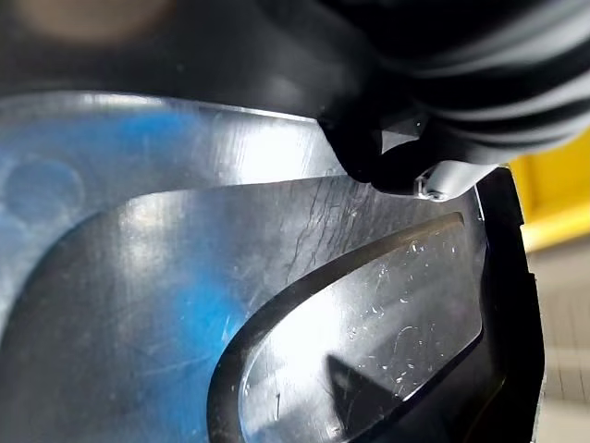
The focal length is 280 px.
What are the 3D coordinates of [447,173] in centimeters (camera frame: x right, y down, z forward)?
(4.2, -1.3, 7.7)

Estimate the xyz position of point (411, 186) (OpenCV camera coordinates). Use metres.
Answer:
(0.040, -0.012, 0.093)

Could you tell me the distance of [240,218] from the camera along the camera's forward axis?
0.299 feet

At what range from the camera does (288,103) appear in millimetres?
90

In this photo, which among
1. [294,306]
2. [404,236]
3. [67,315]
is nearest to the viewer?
[67,315]

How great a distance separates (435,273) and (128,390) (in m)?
0.155

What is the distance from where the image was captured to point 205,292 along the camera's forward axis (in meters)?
0.085

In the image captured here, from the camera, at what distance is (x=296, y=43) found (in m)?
0.065

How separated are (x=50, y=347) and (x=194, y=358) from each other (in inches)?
1.32

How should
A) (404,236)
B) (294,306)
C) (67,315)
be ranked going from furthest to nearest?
1. (404,236)
2. (294,306)
3. (67,315)

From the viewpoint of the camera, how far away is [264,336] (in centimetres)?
9.5

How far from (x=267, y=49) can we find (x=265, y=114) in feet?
0.083

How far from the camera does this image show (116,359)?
72 mm

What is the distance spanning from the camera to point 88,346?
6.9 centimetres

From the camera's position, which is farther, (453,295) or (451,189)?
(453,295)

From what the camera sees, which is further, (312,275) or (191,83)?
(312,275)

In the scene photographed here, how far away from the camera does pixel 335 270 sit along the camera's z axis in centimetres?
12.0

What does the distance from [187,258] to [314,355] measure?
0.062 metres

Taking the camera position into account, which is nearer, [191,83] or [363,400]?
[191,83]

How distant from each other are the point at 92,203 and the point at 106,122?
20 millimetres

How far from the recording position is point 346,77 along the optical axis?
0.283 feet

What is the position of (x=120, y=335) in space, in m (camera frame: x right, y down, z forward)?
(-0.045, 0.029, 0.073)
